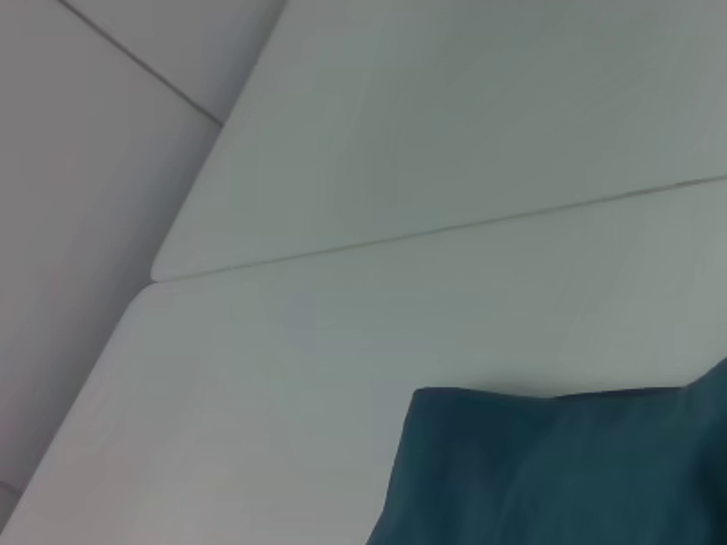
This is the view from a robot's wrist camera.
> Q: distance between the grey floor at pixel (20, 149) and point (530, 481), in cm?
The 3D distance between the grey floor at pixel (20, 149) and point (530, 481) comes to 67.7 centimetres.
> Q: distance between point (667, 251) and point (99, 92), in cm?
The 3D distance between point (667, 251) and point (99, 92) comes to 68.8 centimetres.
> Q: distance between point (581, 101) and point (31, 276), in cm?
The 3D distance between point (581, 101) and point (31, 276) comes to 58.0 centimetres.
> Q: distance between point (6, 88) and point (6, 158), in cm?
The 3D distance between point (6, 88) and point (6, 158) comes to 6.3 centimetres.
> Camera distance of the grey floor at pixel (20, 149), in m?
The depth of the grey floor at pixel (20, 149) is 1.010 metres.
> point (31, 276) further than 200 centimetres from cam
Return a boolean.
False
